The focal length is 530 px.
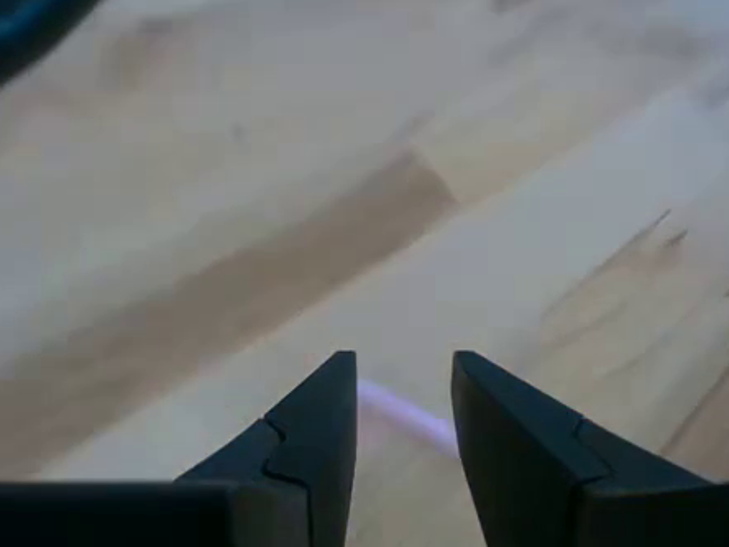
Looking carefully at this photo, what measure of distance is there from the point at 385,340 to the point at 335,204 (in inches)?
2.13

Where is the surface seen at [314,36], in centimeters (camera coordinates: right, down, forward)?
(-2.2, -10.4, 23.4)

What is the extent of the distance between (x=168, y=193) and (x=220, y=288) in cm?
4.0

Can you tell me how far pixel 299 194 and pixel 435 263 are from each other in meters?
0.05

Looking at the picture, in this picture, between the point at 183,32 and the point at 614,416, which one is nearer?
the point at 614,416

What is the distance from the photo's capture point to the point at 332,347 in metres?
0.16

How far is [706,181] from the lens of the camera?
0.786 feet

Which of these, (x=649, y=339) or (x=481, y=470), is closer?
(x=481, y=470)

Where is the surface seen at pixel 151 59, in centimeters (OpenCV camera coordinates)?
(-8.3, -8.4, 20.8)

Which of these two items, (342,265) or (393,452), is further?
(342,265)

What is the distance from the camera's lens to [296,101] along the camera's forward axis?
21.3cm

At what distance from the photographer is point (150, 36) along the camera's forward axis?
0.21 m

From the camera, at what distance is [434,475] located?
0.496 feet

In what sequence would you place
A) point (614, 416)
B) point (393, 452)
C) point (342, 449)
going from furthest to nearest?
1. point (614, 416)
2. point (393, 452)
3. point (342, 449)

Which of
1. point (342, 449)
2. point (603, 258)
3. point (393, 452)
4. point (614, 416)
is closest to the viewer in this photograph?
point (342, 449)

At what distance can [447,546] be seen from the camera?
14.2cm

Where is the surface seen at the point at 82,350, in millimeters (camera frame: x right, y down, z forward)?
(-78, 21, 145)

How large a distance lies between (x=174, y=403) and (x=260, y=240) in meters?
0.06

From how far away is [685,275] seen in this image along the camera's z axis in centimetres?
20.9

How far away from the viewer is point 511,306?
0.614 feet

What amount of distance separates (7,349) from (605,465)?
0.483ft

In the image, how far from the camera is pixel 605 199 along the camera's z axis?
0.22 meters

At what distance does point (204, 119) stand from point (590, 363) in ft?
0.54
